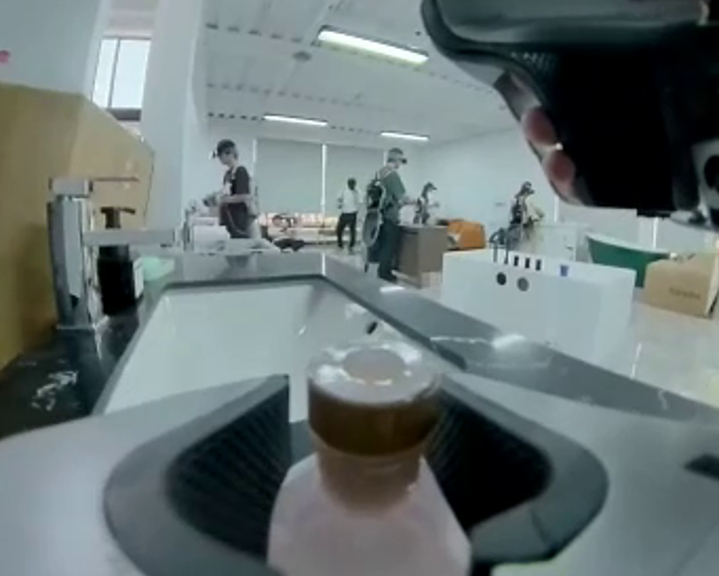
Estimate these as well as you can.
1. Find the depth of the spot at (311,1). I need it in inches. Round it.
82 inches.
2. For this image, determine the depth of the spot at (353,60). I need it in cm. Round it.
303 centimetres.
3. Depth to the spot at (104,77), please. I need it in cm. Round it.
311 centimetres.
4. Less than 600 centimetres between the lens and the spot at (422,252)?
Yes.
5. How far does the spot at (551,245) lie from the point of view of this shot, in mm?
4480 millimetres.
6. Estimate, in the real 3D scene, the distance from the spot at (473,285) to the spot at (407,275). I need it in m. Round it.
1.13 metres.
